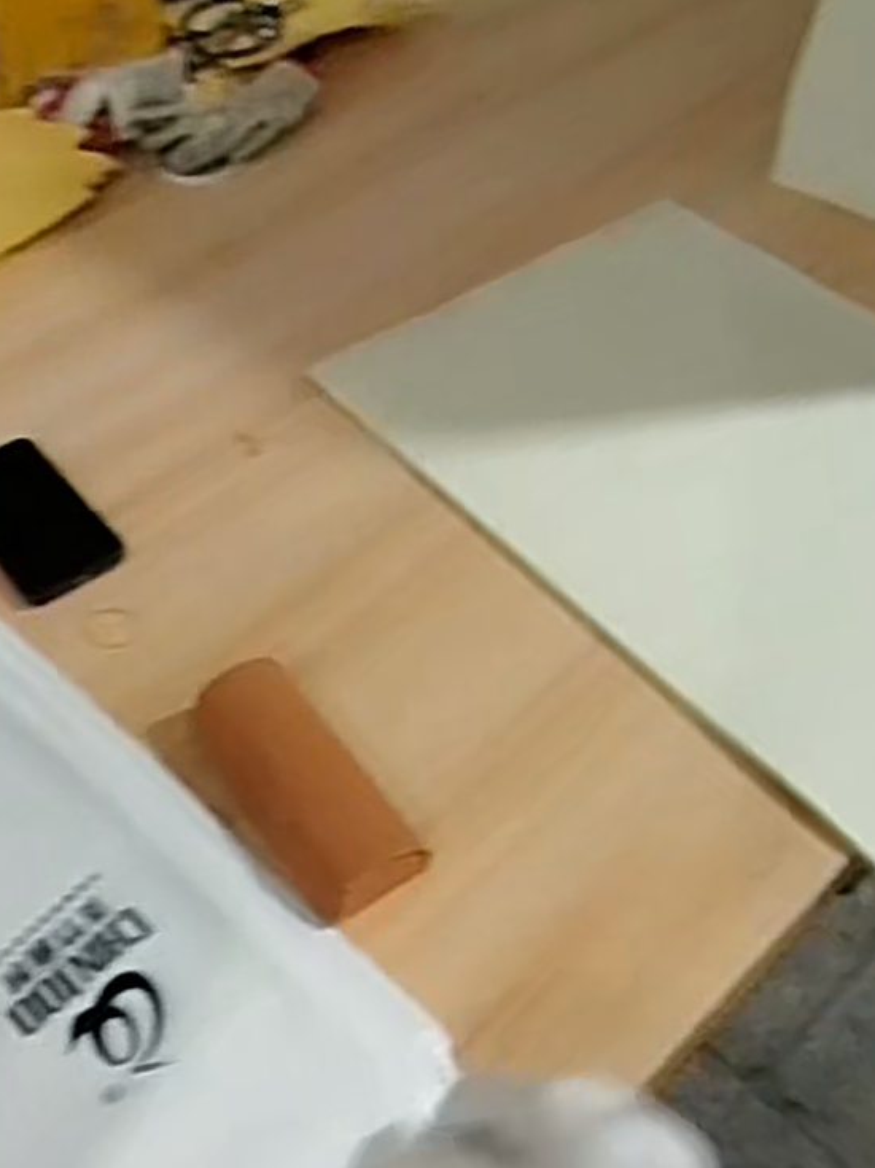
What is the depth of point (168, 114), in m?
1.184
